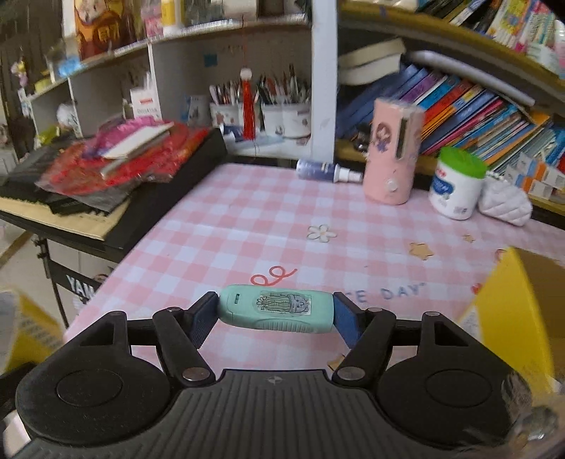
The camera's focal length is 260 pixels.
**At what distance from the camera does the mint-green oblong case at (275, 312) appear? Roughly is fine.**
Roughly 5 in from the viewpoint.

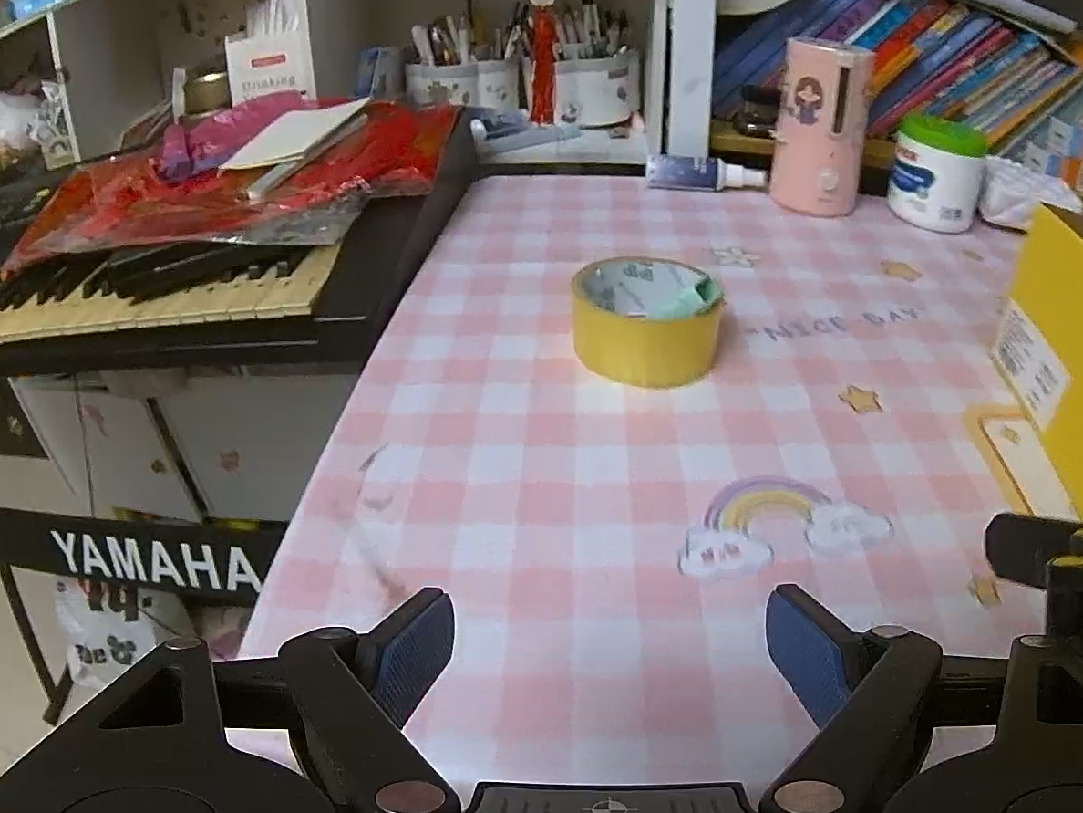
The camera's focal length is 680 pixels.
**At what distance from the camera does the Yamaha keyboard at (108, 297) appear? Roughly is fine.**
Roughly 18 in from the viewpoint.

